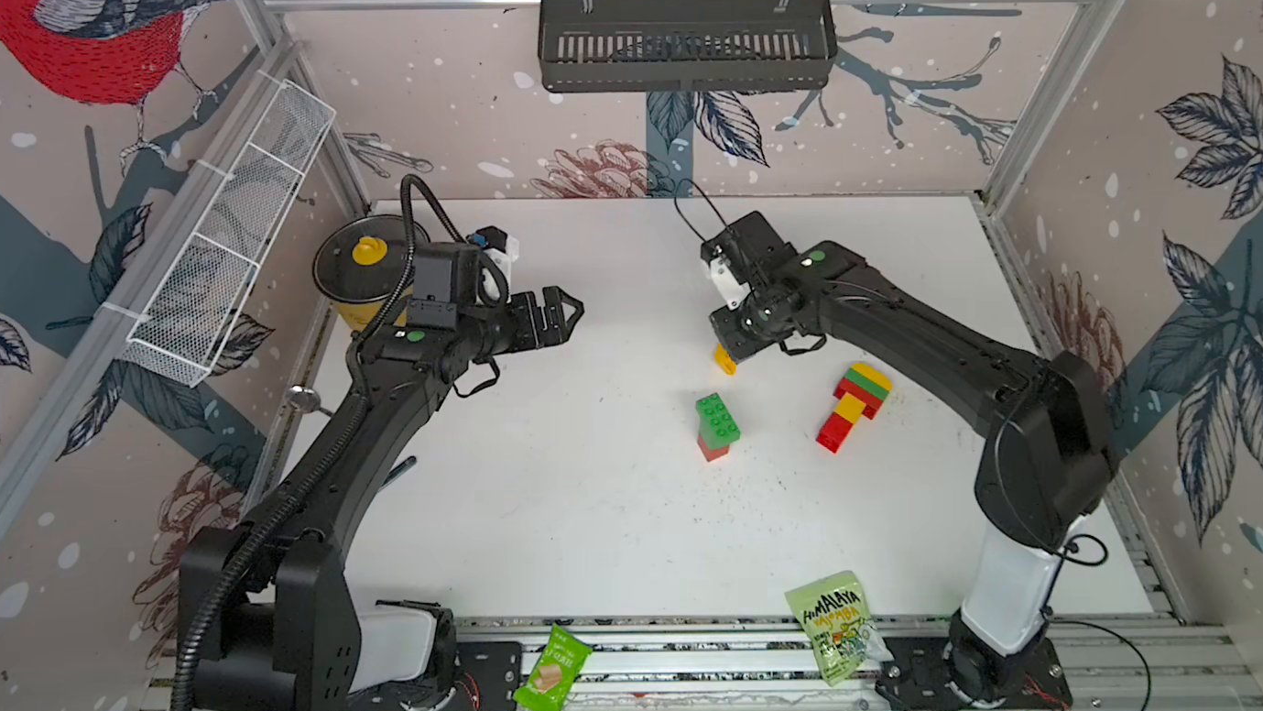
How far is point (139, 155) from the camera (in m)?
0.762
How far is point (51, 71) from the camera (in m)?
0.650
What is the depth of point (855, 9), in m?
1.003
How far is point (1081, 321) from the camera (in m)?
1.020
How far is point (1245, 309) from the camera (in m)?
0.716
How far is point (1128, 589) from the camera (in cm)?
83.2
